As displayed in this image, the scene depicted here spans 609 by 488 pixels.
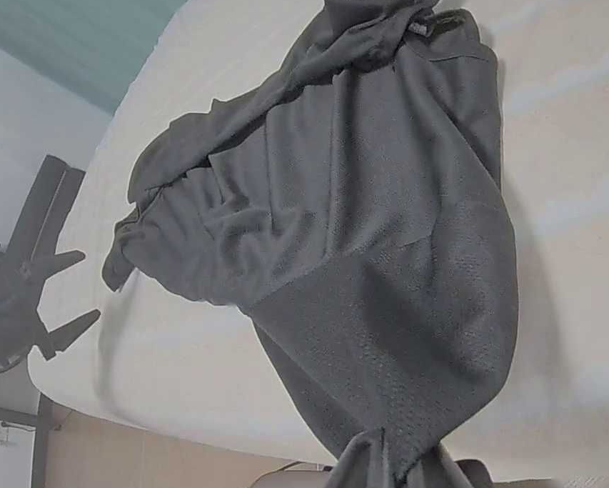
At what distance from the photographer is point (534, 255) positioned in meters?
0.143

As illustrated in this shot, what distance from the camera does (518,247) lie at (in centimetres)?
15.0

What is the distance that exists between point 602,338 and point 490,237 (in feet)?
0.204

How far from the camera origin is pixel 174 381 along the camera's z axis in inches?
12.47

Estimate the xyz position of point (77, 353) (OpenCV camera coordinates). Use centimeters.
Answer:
(-37.0, 17.1, 55.5)

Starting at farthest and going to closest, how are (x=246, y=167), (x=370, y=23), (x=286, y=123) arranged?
(x=246, y=167)
(x=286, y=123)
(x=370, y=23)

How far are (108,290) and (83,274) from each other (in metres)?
0.192

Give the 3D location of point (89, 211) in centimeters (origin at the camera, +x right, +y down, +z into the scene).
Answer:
(-50.8, -7.3, 83.4)

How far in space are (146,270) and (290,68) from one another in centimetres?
25.7

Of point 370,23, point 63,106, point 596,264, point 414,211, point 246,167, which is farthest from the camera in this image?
point 63,106

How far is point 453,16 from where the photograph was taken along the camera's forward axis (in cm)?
21.8

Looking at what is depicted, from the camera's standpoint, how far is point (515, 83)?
7.08 inches

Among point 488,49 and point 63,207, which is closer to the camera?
point 488,49

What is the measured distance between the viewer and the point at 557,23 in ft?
0.562

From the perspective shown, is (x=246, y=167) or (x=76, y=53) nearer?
(x=246, y=167)

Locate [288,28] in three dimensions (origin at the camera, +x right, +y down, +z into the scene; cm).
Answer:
(-2.9, -27.3, 43.7)

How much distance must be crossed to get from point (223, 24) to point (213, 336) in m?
0.659

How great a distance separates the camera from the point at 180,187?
0.414m

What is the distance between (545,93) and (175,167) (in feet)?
1.244

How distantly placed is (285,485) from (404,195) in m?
0.431

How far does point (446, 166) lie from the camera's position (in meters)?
0.173

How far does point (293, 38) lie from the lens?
41.1 cm

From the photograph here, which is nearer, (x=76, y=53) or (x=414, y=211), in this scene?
(x=414, y=211)
